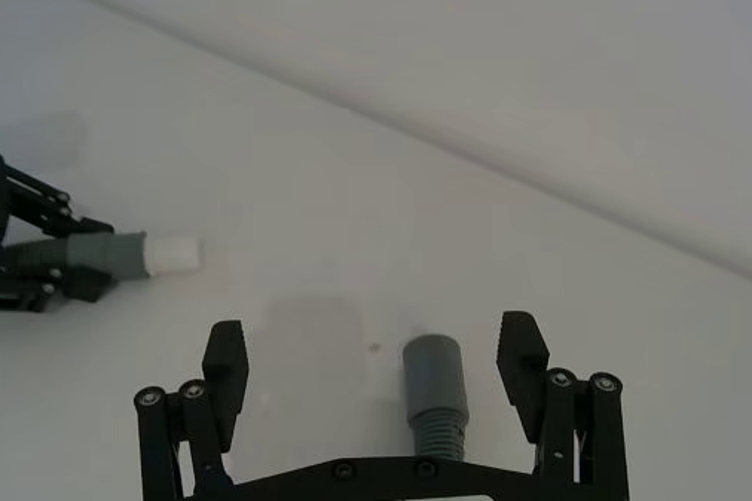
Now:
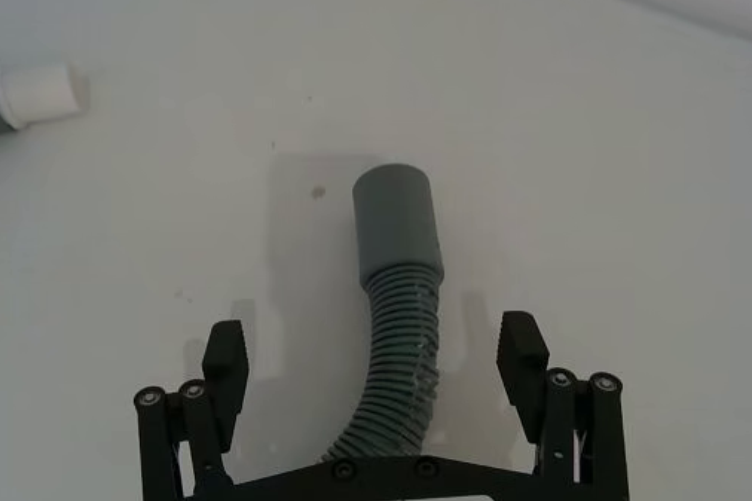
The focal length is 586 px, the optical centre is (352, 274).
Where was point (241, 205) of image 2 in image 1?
[317, 353]
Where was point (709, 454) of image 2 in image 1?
out of view
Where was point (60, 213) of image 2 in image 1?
[180, 345]
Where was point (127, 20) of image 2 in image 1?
[239, 201]
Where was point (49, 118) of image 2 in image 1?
[178, 271]
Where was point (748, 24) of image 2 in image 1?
[702, 249]
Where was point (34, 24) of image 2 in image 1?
[169, 198]
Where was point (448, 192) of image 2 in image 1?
[474, 358]
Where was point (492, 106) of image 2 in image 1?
[510, 294]
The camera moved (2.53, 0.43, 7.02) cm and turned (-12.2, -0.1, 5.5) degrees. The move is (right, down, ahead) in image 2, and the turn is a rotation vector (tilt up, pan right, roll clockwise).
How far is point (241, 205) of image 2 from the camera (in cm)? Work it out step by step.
In image 1: (317, 353)
Lens distortion: small
With the camera's turn undone = (317, 353) rotated by (12.2, 0.1, -5.5) degrees = (320, 231)
Shift in x = 320 − 241 = 79 px
Pixels from centre = 320 − 352 = -32 px
Depth = (focal length × move right − pixels from centre × move ahead) / shift = (586 × 2.53 − (-32) × 7.02) / 79 = (1482.58 − (-224.64)) / 79 = 1707.22 / 79 = 21.6 cm
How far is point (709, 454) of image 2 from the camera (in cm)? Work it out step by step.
In image 1: out of view, so can't triangulate
Depth ≈ 17.8 cm
